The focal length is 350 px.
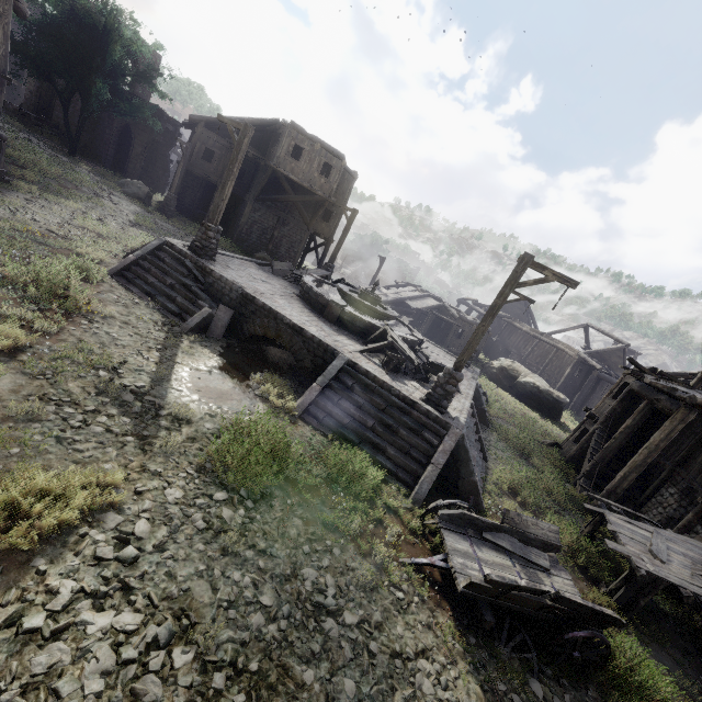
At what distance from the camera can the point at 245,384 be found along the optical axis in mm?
9359

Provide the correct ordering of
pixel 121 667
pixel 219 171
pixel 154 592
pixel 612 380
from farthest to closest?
pixel 612 380
pixel 219 171
pixel 154 592
pixel 121 667

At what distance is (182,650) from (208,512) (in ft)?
6.02

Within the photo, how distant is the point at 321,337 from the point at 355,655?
25.1 feet

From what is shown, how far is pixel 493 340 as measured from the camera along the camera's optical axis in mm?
41156

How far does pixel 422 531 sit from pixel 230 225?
29.3 metres

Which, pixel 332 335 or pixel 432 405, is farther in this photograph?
pixel 332 335

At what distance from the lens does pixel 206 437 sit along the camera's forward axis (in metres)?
6.85

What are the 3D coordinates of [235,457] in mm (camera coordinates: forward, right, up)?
(6051, -1995, -1844)

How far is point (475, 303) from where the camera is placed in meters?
43.4

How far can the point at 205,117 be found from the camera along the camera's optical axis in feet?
82.7

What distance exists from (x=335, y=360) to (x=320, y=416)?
1.72m

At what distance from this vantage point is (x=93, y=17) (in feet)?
74.7

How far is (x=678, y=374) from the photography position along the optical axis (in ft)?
80.9

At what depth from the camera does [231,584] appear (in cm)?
459

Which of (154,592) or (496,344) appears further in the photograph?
(496,344)

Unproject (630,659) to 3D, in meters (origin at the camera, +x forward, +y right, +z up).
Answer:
(6.38, 5.07, -5.61)

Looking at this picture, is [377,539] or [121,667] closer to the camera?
[121,667]

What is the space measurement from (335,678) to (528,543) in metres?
5.09

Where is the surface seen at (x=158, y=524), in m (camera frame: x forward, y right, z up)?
(4.83, -2.65, -2.39)

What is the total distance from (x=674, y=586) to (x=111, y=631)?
10848 mm

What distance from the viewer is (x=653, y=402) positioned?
1323 cm

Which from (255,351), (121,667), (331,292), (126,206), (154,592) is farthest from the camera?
(126,206)
